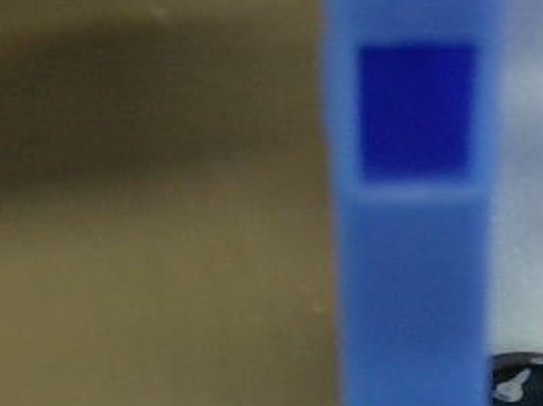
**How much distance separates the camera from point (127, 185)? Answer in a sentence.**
As far as I can tell, point (127, 185) is 31.2 cm from the camera.

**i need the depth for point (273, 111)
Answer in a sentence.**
The range from the camera to point (273, 111) is 30.6 cm.

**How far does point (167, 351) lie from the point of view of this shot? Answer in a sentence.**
The camera sees point (167, 351) at a depth of 33.0 cm.

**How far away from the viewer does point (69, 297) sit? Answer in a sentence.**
The z-distance from the camera to point (69, 297) is 32.3 cm.

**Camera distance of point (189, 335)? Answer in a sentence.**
Relative to the camera, point (189, 335) sits at a depth of 32.9 cm.

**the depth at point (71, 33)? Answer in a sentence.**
Measured from the camera, point (71, 33) is 29.8 cm away.

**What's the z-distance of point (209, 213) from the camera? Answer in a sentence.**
Measured from the camera, point (209, 213) is 31.6 cm away.

